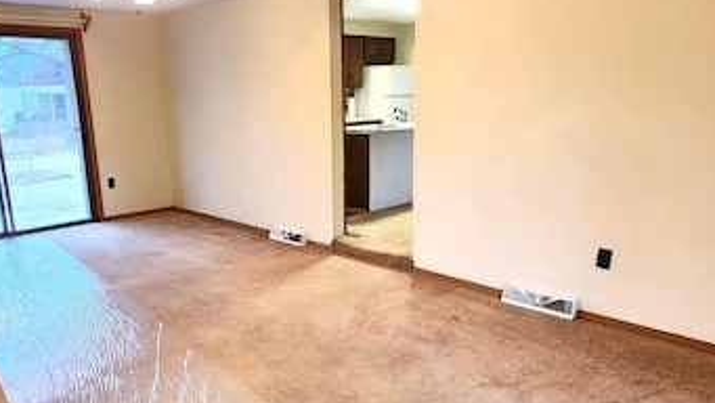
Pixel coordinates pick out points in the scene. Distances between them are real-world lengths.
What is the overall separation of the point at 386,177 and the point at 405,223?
712mm

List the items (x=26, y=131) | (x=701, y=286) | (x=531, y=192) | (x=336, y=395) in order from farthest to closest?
(x=26, y=131)
(x=531, y=192)
(x=701, y=286)
(x=336, y=395)

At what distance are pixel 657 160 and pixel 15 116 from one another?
5.52m

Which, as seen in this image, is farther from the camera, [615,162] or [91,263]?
[91,263]

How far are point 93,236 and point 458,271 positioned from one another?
3.60 m

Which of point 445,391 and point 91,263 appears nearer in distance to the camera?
point 445,391

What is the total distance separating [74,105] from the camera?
225 inches

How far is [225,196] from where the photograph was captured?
581 centimetres

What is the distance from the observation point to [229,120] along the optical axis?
5507 mm

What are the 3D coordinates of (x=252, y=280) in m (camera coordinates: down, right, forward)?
(0.59, -0.79, 4.03)

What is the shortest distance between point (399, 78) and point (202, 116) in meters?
2.57

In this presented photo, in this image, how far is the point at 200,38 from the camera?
5.61 metres

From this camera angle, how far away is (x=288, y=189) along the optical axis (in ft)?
16.6

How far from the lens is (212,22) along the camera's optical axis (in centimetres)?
542

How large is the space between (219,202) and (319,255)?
5.92 feet

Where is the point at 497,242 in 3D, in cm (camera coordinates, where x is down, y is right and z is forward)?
(27, 89, 366)

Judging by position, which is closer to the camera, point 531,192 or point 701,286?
point 701,286

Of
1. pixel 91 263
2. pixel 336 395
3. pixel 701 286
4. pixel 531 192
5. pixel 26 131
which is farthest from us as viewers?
pixel 26 131

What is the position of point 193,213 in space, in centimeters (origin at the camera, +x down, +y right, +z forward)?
(14, -190, 630)

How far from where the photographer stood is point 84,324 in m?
3.22

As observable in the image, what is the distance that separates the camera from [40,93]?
5.53m

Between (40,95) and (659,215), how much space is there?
5542 mm

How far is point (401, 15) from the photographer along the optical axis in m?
6.64
